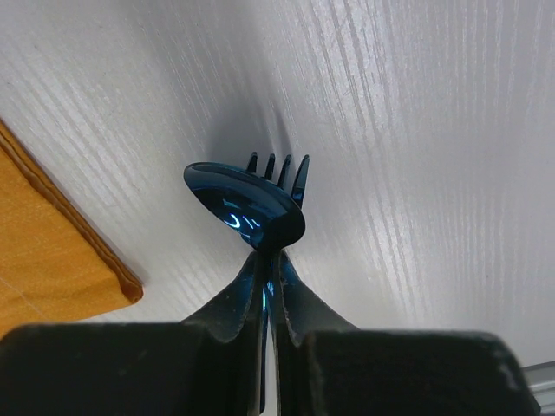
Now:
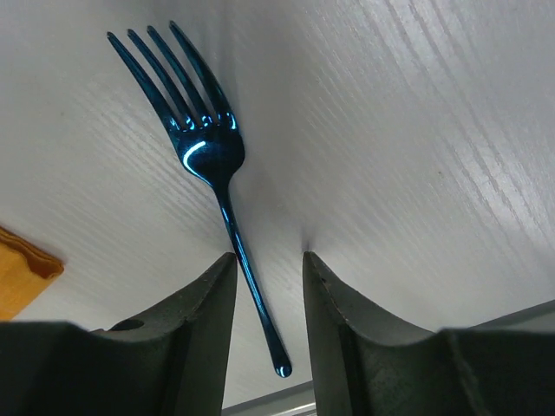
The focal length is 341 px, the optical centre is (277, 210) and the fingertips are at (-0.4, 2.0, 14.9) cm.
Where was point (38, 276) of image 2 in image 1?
[124, 298]
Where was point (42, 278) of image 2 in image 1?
[127, 300]
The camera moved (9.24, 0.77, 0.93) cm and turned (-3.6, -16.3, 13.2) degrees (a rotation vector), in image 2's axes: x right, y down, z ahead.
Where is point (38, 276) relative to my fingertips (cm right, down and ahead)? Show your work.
In image 1: (124, 298)
Lens distortion: small
With the camera's turn undone = (124, 298) rotated by (3.6, 16.3, -13.2) degrees = (250, 289)
Shift in x = 250 - 38 = 212 px
Pixels from centre = 250 - 277 = -27 px
Depth = (focal length * move right - pixels from centre * move ahead) / shift = (341 * 9.24 - (-27) * 0.93) / 212 = (3150.84 - (-25.11)) / 212 = 3175.95 / 212 = 15.0 cm
Right of the camera ≈ -10.7 cm
Down from the camera ≈ 2.9 cm
From the fingertips = (right, down, depth) - fingertips = (-10.7, 2.9, 15.0) - (-0.4, 2.0, 14.9) = (-10.3, 0.9, 0.1) cm
Between the fingers? no
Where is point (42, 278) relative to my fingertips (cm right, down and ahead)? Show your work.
In image 1: (127, 300)
Lens distortion: small
With the camera's turn undone = (127, 300) rotated by (3.6, 16.3, -13.2) degrees = (253, 291)
Shift in x = 253 - 42 = 211 px
Pixels from centre = 253 - 277 = -24 px
Depth = (focal length * move right - pixels from centre * move ahead) / shift = (341 * 9.24 - (-24) * 0.93) / 211 = (3150.84 - (-22.32)) / 211 = 3173.16 / 211 = 15.0 cm
Right of the camera ≈ -10.5 cm
Down from the camera ≈ 3.0 cm
From the fingertips = (right, down, depth) - fingertips = (-10.5, 3.0, 15.0) - (-0.4, 2.0, 14.9) = (-10.1, 1.0, 0.1) cm
Between the fingers? no
